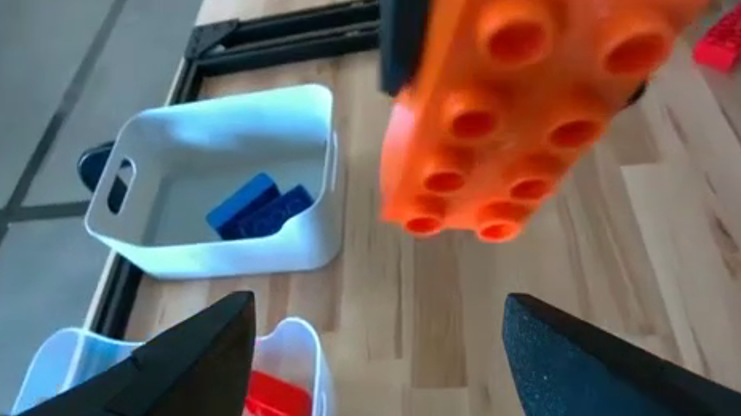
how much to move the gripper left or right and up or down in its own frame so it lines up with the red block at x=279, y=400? left: 0.050 m, down: 0.160 m
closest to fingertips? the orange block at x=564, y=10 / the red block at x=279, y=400 the orange block
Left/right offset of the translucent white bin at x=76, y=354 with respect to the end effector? left: 0.188 m
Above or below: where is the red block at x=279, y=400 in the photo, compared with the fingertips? below
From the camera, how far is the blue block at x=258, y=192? 0.433 m
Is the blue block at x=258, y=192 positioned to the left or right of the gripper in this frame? left
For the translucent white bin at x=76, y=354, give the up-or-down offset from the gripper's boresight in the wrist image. down: 0.141 m
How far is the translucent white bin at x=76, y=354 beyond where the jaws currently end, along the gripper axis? 0.197 m
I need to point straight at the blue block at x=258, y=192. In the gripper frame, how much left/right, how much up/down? left: 0.080 m, down: 0.064 m
